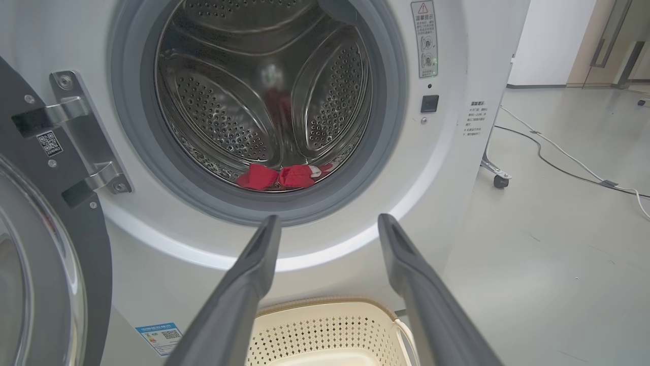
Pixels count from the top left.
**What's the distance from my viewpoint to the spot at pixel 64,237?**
around 19.8 centimeters

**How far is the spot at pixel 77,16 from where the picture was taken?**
around 20.1 centimeters

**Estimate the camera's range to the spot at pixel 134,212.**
around 29.9 centimeters

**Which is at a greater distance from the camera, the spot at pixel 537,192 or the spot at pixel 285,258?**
the spot at pixel 537,192

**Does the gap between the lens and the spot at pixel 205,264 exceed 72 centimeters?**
no

